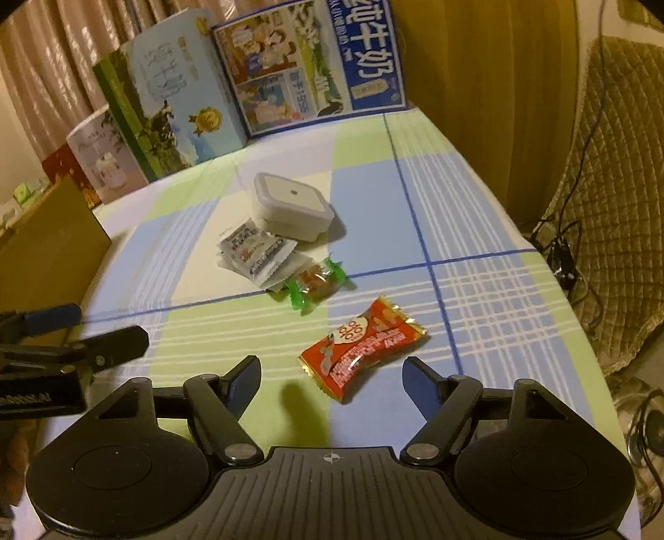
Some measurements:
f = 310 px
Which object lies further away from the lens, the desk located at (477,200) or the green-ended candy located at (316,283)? desk
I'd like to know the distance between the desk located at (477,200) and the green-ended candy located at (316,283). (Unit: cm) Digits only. 17.0
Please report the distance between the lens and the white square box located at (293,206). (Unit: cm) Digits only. 22.9
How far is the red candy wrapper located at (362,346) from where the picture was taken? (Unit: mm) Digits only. 169
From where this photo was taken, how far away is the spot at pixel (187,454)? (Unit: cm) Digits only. 5.2
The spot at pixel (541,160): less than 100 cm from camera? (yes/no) Yes
